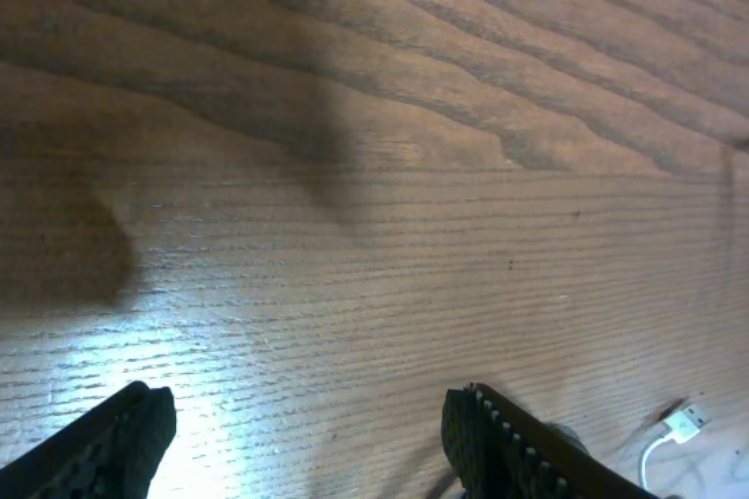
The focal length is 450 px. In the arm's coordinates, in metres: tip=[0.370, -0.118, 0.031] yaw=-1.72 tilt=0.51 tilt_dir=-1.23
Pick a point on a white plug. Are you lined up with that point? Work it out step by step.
White plug: pixel (684, 419)
Spot straight below the gripper: (243, 336)
Gap right in the image ≈ 0.274 m
Gap up in the image ≈ -0.102 m
Image right, in the arm's axes = (cos(yaw), sin(yaw)) = (cos(-1.72), sin(-1.72)) = (-0.149, -0.989)
Image up, in the arm's axes = (-sin(yaw), cos(yaw)) = (0.989, -0.149)
Move = gap right × image right + gap up × image up = 0.274 × (-0.149, -0.989) + (-0.102) × (0.989, -0.149) = (-0.142, -0.256) m
Goal = tip + move = (0.370, -0.118) + (-0.142, -0.256) = (0.228, -0.374) m
Length of the move = √((-0.142)² + (-0.256)²) = 0.293 m
Lined up (within 0.02 m)? 0.293 ≥ 0.02, so no
